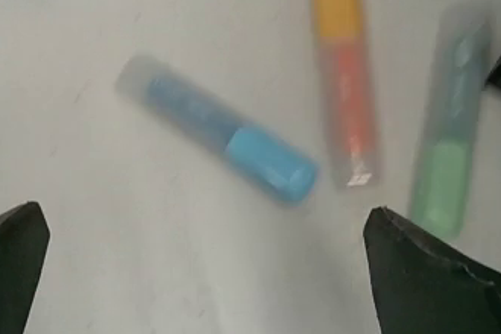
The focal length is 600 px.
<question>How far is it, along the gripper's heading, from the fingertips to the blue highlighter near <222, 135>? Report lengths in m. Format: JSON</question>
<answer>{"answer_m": 0.122}</answer>
